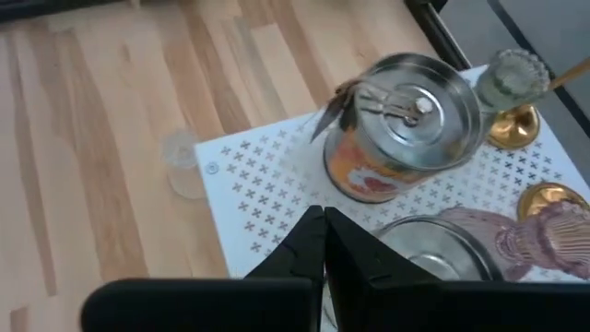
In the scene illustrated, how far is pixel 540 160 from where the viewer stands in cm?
27.1

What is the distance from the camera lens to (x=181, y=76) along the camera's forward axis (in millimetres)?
417

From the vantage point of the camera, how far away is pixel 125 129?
0.384 metres

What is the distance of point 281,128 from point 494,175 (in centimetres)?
19.2

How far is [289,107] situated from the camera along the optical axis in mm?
425

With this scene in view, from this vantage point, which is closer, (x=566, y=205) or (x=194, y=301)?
(x=194, y=301)

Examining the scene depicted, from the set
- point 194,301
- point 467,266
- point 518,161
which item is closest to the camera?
point 194,301

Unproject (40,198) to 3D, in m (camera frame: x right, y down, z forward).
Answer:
(-0.302, 0.038, 0.347)

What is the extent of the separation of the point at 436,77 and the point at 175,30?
40.0cm

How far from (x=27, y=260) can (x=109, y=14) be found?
0.348 m

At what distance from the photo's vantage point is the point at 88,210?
0.348m

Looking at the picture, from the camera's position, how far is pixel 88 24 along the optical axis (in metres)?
0.428

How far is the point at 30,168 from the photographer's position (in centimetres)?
35.6

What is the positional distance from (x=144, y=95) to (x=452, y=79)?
37.6 cm

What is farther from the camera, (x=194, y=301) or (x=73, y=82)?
(x=73, y=82)

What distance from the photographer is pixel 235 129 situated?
1.330ft

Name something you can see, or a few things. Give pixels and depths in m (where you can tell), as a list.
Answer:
- greenish glass cup (513, 77)
- orange label (360, 170): 0.190 m
- pinkish glass holder (534, 234)

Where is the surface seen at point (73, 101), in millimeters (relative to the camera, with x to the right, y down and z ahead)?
(-293, -85, 388)
